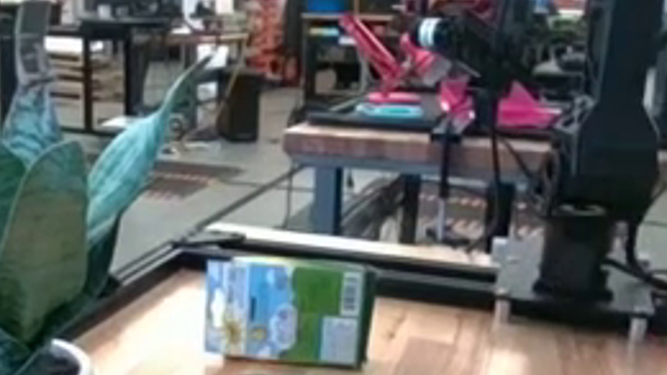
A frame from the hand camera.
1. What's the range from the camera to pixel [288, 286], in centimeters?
60.3cm, roughly.
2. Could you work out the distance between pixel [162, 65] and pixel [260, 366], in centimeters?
My estimate is 489.9cm.
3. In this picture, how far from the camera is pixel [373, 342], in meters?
Somewhere near 0.668m.
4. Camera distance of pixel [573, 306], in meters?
Looks like 0.723m.
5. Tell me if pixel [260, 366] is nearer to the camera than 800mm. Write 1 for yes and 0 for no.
1
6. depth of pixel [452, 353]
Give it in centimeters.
Depth: 65.4cm.
